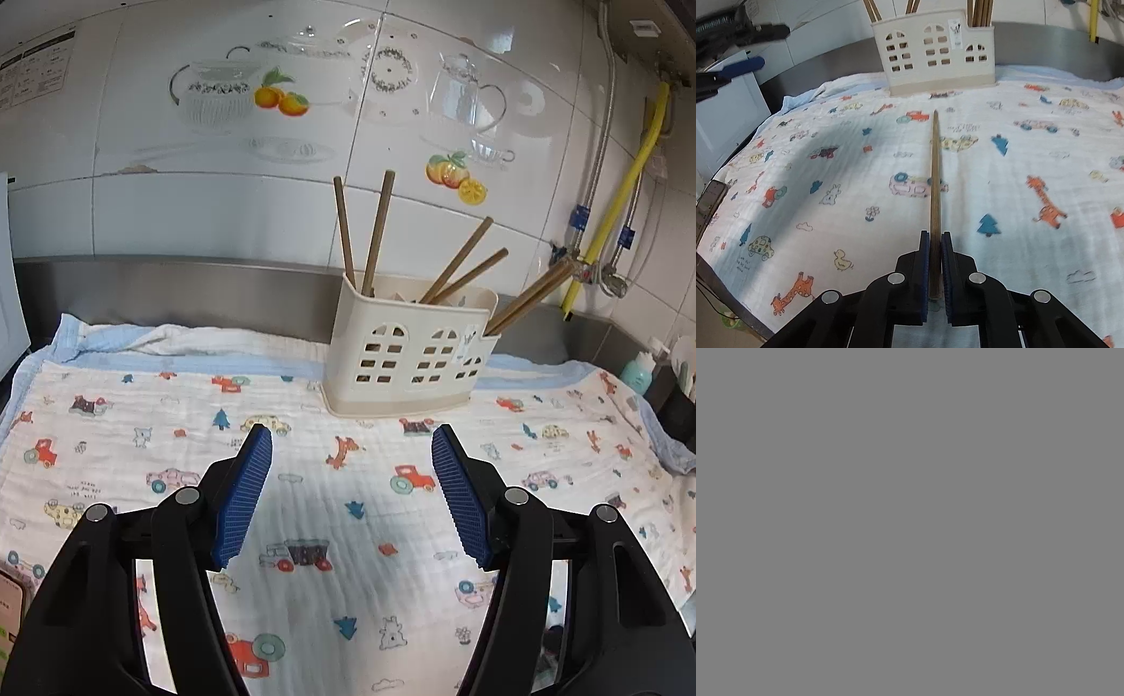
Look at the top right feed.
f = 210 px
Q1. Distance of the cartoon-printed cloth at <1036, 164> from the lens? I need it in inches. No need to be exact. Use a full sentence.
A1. The distance from the camera to the cartoon-printed cloth at <1036, 164> is 7 in.

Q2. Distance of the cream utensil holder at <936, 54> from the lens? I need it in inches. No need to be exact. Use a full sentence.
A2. The distance from the camera to the cream utensil holder at <936, 54> is 12 in.

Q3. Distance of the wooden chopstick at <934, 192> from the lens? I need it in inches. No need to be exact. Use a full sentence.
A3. The distance from the camera to the wooden chopstick at <934, 192> is 6 in.

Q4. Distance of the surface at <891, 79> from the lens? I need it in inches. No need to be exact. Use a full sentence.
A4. The distance from the camera to the surface at <891, 79> is 14 in.

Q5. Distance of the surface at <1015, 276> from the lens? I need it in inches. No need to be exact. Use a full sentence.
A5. The distance from the camera to the surface at <1015, 276> is 4 in.

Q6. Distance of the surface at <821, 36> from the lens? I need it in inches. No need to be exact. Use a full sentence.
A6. The distance from the camera to the surface at <821, 36> is 17 in.

